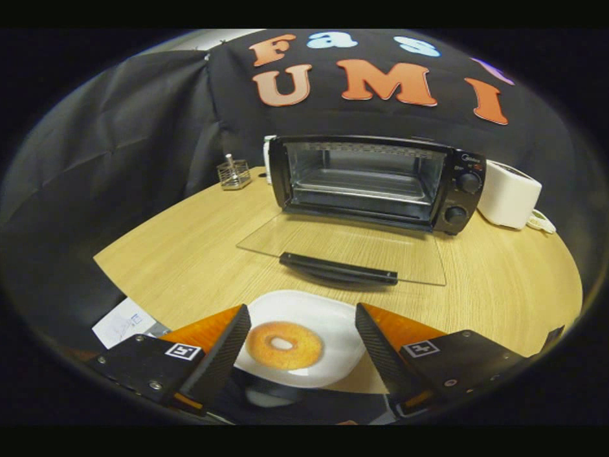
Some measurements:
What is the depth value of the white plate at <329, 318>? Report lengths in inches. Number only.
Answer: 9
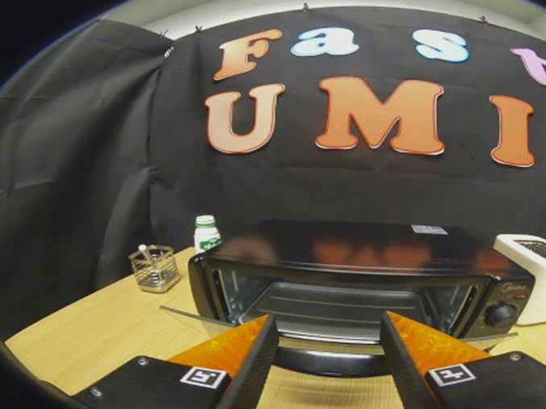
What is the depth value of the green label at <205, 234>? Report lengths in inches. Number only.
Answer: 18
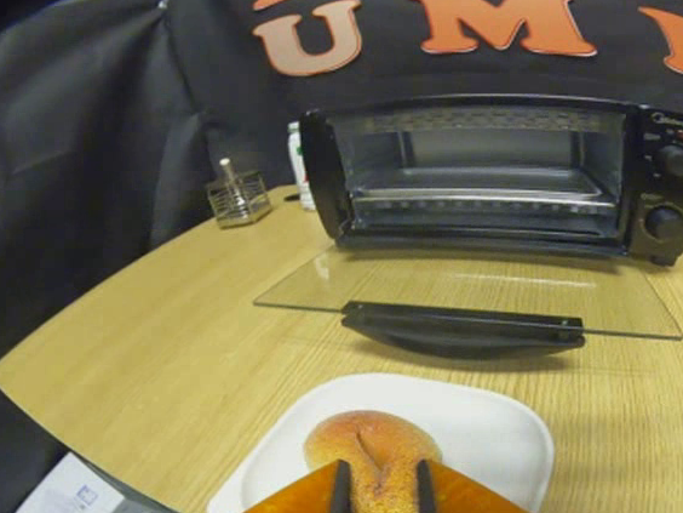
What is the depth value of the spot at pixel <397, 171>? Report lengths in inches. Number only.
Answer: 19
